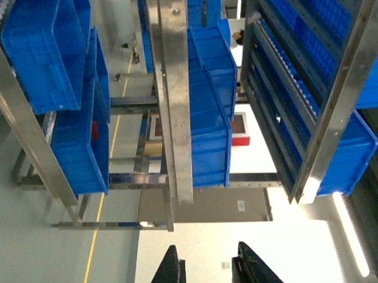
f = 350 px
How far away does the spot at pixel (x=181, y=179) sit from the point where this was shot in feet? about 4.9 ft
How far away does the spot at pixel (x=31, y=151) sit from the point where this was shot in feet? about 4.4 ft
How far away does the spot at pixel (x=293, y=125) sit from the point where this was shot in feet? about 5.3 ft
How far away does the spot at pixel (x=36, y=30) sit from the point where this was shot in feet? about 3.5 ft
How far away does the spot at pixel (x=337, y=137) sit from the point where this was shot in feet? about 4.3 ft
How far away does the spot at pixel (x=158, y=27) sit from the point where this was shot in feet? about 3.2 ft
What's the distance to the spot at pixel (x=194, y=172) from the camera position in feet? about 4.9 ft
